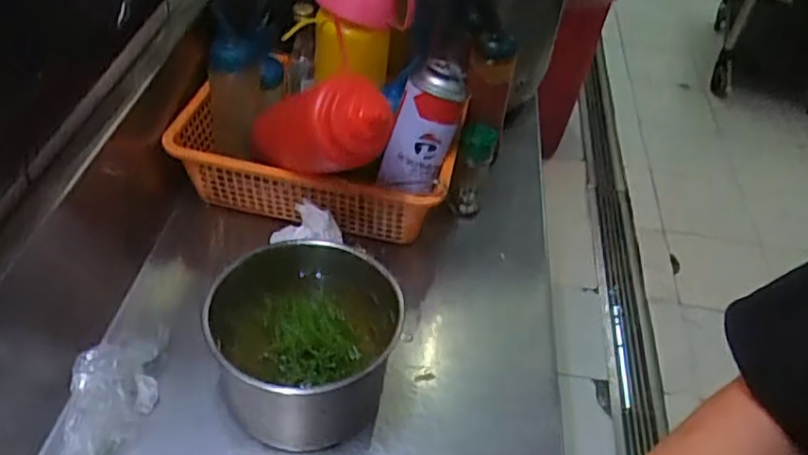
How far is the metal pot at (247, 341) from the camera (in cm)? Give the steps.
Endpoints: (302, 240), (302, 452)
True size ≈ 17.5 cm
Apparent size = 452 − 240 = 212 px
Focal length ≈ 670 px
Depth = focal length × true size ÷ apparent size = 670 × 17.5 ÷ 212 = 55.3 cm
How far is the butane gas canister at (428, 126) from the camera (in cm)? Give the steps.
Endpoints: (447, 60), (405, 192)
True size ≈ 13.9 cm
Apparent size = √((447 − 405)² + (192 − 60)²) = 139 px
Depth = focal length × true size ÷ apparent size = 670 × 13.9 ÷ 139 = 67.0 cm
